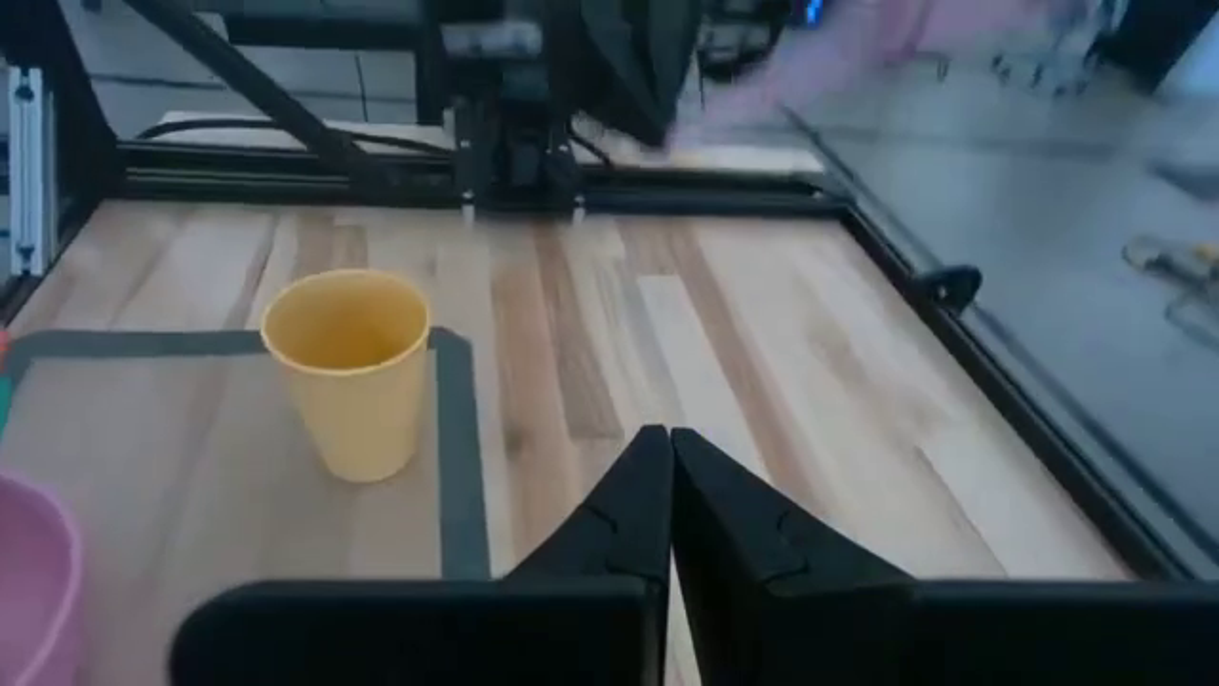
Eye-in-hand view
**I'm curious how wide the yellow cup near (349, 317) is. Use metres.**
My estimate is 0.074 m.

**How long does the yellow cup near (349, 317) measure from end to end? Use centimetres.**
Around 11.6 cm, longest side.

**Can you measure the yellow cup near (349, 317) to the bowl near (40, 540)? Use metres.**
0.162 m

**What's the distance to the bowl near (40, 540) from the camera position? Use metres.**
About 0.260 m.

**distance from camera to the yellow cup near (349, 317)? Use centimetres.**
34.8 cm from the camera.

